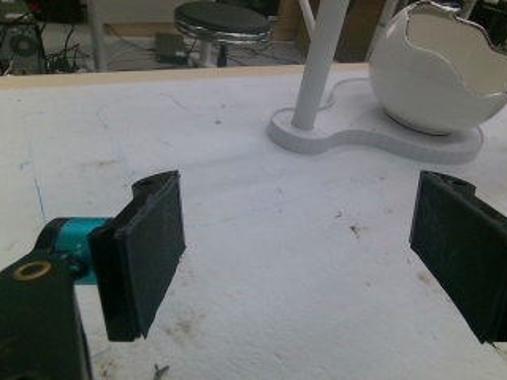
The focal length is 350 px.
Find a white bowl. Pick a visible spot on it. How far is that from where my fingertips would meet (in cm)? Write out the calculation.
Where the fingertips would meet: pixel (297, 212), depth ≈ 11.4 cm
White bowl: pixel (444, 78), depth ≈ 28.3 cm
Forward = object depth - fingertip depth = 28.3 - 11.4 = 16.9 cm
Right of the fingertips ≈ 13.6 cm
Down from the fingertips ≈ -10.0 cm
Total distance = √(forward² + right² + down²) = √(16.9² + 13.6² + (-10.0)²) = 23.9 cm
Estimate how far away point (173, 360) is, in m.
0.15
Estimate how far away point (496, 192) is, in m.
0.31
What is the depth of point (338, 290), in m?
0.19
